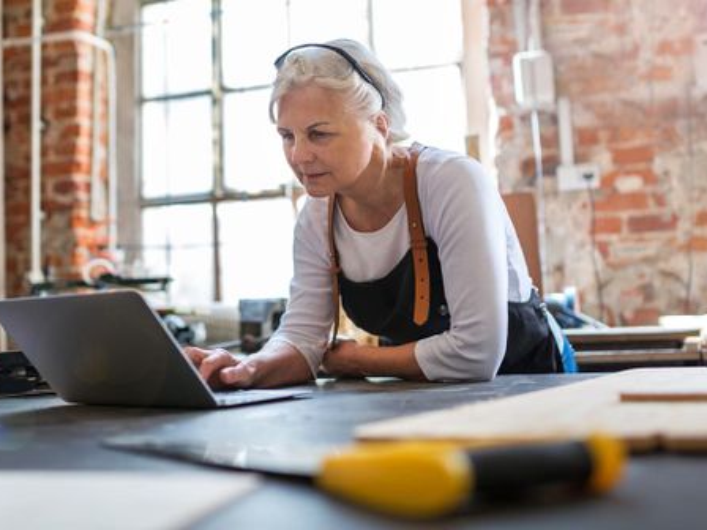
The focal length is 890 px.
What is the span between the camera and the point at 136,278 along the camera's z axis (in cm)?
316

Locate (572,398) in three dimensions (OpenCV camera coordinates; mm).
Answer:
(209, 128, 861)

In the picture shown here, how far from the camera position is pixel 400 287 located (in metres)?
1.69

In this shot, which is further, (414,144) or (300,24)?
(300,24)

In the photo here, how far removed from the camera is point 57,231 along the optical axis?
3859 mm

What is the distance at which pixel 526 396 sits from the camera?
35.7 inches

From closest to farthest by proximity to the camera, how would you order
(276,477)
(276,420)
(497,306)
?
(276,477)
(276,420)
(497,306)

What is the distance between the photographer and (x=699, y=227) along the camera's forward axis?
10.5ft

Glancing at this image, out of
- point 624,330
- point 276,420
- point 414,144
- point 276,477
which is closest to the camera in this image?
point 276,477

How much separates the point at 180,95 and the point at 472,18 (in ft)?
4.50

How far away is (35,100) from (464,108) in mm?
1863

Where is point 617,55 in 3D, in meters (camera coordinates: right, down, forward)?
(0.98, -0.77, 3.33)

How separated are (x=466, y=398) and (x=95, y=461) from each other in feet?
1.81

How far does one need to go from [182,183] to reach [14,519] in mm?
3689

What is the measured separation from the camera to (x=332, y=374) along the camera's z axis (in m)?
1.68

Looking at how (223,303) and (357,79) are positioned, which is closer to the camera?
(357,79)

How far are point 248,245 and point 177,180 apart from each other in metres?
0.48

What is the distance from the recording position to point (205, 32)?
13.3 ft

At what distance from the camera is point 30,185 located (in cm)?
386

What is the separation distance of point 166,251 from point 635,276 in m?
2.03

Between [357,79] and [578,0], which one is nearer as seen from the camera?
[357,79]

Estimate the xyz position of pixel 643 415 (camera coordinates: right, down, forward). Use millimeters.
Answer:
(229, 119, 712)

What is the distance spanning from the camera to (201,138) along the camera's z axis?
4.04 metres
